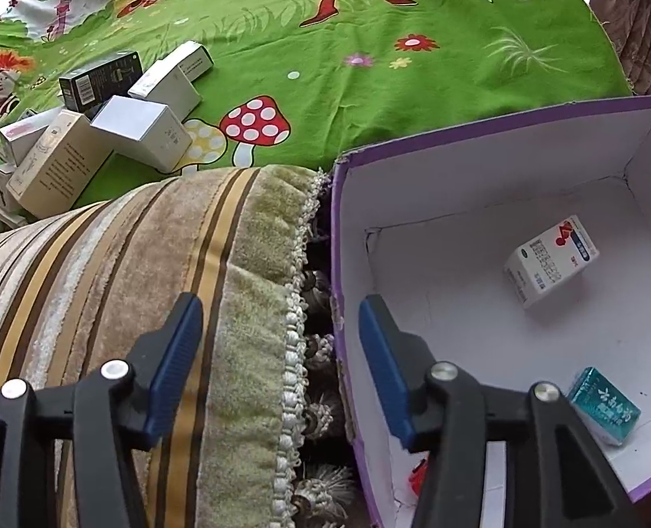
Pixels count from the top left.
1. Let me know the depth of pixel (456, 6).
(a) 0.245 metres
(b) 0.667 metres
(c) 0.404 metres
a
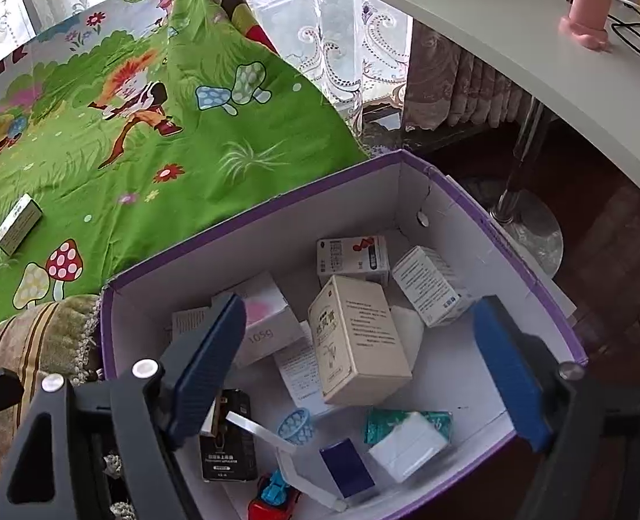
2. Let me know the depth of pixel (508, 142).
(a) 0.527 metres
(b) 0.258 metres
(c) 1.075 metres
c
